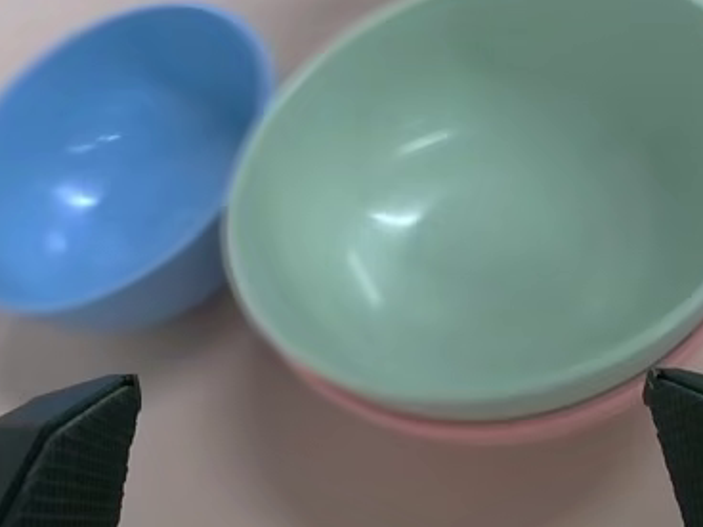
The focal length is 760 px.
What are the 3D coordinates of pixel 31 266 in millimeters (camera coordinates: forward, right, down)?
(287, -123, 1)

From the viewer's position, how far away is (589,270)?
0.774 ft

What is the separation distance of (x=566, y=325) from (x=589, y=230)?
34mm

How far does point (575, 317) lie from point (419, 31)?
0.333ft

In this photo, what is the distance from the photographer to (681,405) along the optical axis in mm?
95

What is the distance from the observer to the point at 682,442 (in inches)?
3.69

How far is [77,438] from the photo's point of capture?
3.06 inches

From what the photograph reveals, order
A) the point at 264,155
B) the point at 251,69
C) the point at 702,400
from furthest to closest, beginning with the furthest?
the point at 251,69
the point at 264,155
the point at 702,400

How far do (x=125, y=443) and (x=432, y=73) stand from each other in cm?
18.8

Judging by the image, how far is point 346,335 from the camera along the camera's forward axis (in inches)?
9.11

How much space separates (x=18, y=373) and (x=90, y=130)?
10.6 cm

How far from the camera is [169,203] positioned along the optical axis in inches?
12.35

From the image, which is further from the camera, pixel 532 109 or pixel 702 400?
pixel 532 109

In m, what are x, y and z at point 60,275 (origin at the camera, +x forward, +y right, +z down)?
(0.288, -0.113, 0.005)

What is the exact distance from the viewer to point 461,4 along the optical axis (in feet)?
0.780

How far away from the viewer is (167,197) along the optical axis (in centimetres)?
31.5

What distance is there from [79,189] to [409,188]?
0.141 meters

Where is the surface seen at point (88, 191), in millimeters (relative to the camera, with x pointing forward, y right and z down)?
(311, -109, -29)

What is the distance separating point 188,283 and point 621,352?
14.4 cm

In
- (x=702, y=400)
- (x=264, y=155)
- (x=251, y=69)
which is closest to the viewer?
(x=702, y=400)

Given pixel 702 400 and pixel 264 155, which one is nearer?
pixel 702 400

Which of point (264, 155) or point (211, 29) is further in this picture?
point (211, 29)

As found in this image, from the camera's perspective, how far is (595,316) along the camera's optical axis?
0.744 feet
